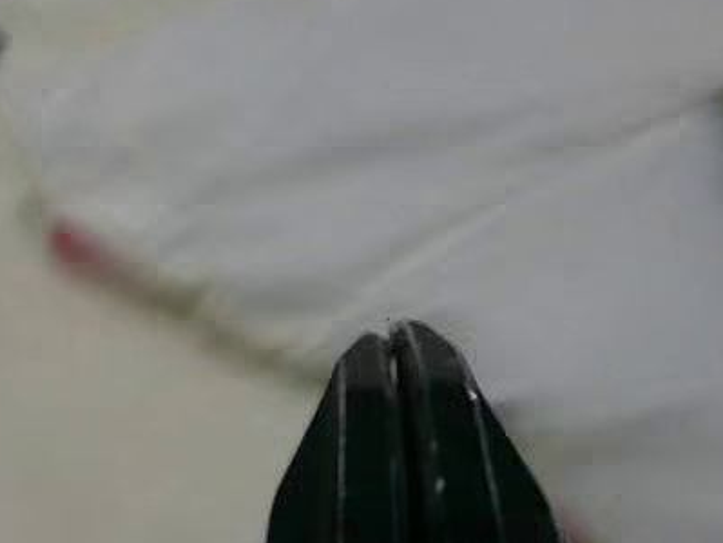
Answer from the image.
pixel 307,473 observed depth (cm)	8.2
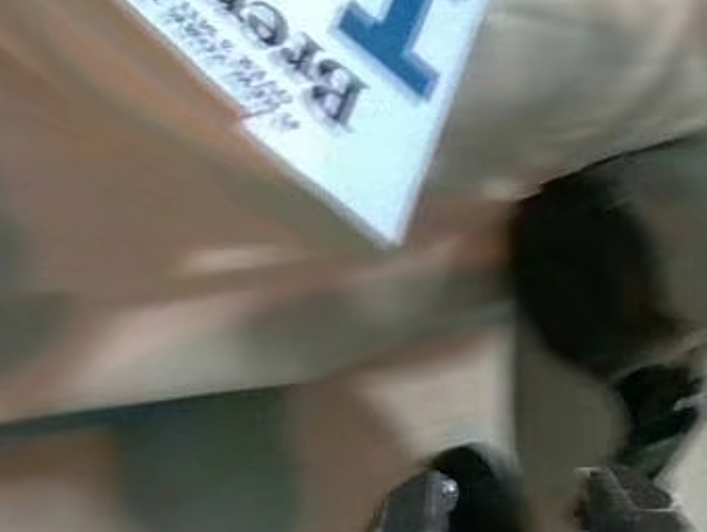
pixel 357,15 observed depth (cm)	17.1
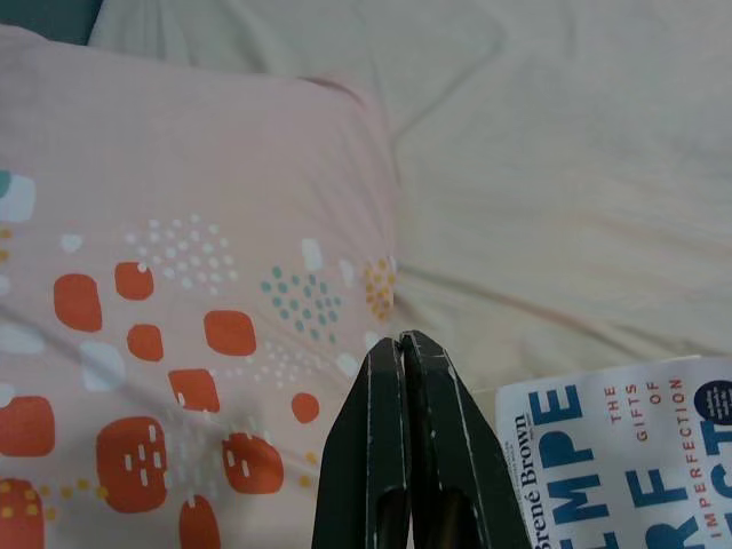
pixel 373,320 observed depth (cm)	37.8
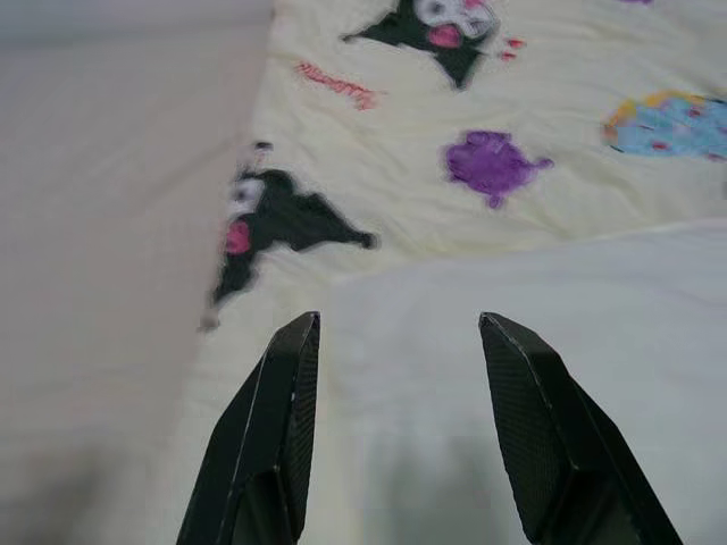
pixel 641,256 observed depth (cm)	40.5
